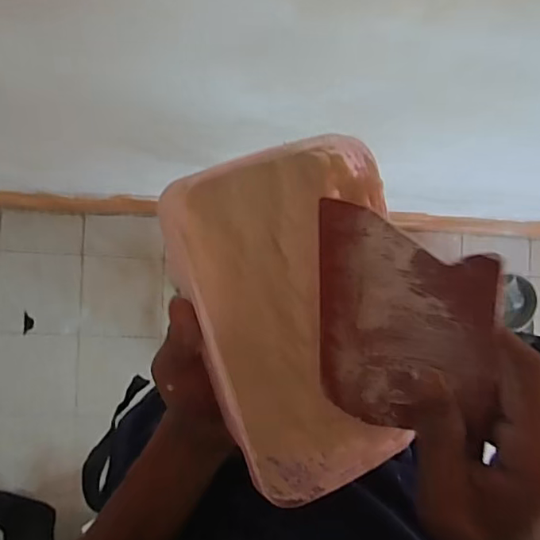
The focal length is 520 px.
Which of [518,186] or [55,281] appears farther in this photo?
[55,281]

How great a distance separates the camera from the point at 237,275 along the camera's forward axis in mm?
319

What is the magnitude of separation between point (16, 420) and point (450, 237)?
1.758m

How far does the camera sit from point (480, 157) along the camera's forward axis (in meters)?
1.718

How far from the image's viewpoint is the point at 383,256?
254mm

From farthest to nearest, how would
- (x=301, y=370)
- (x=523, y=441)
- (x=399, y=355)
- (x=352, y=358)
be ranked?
1. (x=301, y=370)
2. (x=352, y=358)
3. (x=399, y=355)
4. (x=523, y=441)

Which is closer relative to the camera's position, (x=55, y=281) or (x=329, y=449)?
(x=329, y=449)

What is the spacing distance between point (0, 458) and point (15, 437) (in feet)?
0.285

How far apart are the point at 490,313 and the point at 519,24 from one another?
1.443 m

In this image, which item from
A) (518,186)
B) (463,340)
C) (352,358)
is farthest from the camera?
(518,186)

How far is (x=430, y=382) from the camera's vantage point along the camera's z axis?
0.790ft

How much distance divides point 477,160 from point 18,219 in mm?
1572

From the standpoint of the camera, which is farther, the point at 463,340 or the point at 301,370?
the point at 301,370

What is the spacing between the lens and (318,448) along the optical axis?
1.038 feet

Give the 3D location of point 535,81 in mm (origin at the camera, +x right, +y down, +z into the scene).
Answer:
(725, -515, 1432)

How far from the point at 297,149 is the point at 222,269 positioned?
0.096 meters

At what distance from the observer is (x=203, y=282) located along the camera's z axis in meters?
0.317

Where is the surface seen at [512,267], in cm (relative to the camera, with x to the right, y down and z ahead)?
(95.6, -1.1, 206.6)

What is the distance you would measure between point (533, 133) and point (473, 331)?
1538 mm

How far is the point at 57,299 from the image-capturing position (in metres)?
1.898

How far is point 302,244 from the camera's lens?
312 millimetres

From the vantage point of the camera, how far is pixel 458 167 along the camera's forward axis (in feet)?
5.872

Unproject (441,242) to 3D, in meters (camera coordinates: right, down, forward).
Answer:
(0.676, -0.108, 2.071)
